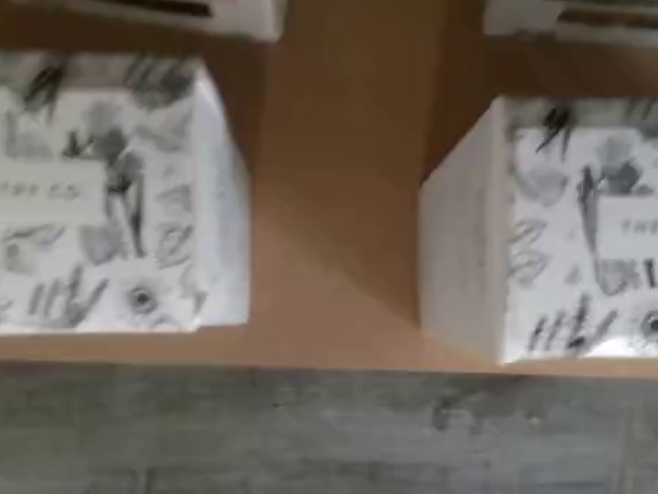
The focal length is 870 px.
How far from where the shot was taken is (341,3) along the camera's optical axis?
0.388m

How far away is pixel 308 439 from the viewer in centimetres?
45.1

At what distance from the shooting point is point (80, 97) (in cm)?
20.1

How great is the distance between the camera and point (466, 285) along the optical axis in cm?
25.2

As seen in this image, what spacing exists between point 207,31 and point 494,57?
0.416 ft

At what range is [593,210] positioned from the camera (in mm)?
203

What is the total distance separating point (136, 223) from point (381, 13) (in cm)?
22.3

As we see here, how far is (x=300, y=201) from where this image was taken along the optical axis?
0.387m

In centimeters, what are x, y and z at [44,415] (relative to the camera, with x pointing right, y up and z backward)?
(-14.5, -8.6, -44.8)

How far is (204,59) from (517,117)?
213 millimetres

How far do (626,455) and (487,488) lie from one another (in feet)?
0.252

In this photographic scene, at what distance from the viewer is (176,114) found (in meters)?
0.200

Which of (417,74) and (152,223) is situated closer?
(152,223)

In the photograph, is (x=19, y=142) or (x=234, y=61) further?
(x=234, y=61)

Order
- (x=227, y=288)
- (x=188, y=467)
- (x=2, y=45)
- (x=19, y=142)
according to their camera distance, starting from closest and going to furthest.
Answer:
1. (x=19, y=142)
2. (x=227, y=288)
3. (x=2, y=45)
4. (x=188, y=467)

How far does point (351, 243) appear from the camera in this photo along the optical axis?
38.7 centimetres

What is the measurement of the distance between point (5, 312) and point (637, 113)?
0.506 ft

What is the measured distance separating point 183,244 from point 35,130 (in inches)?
1.64

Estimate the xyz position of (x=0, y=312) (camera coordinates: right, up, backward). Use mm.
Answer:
(-75, -15, -202)

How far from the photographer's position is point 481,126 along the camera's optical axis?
0.749 ft

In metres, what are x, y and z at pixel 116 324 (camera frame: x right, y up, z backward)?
(-0.049, -0.018, -0.203)

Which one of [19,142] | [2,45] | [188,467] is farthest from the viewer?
[188,467]
